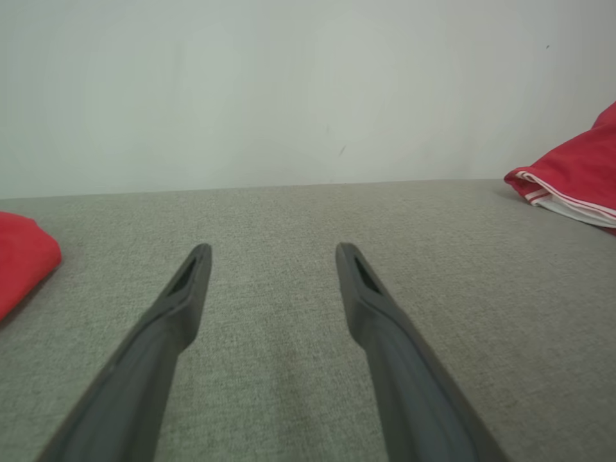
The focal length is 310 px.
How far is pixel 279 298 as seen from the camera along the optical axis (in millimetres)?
182

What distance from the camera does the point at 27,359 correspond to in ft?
0.406

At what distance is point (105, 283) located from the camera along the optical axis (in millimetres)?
173

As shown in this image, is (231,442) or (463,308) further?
(463,308)

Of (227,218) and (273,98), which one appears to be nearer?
(227,218)

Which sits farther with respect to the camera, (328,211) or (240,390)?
(328,211)

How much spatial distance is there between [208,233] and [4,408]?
15.9cm

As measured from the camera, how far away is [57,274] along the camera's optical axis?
0.575 ft

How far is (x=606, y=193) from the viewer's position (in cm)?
33.8

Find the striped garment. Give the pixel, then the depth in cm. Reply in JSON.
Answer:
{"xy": [609, 174], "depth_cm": 33.9}

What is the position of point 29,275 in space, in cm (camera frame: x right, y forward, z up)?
(-16.0, 15.3, -2.5)

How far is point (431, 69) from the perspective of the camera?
20.84 inches

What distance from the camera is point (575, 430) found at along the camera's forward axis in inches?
5.55

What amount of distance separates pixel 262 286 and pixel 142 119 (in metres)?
0.365

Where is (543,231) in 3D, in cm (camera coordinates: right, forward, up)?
(22.1, 30.9, -0.1)

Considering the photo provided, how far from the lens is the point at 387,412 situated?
0.216 feet

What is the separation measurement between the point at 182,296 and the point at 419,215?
273 millimetres
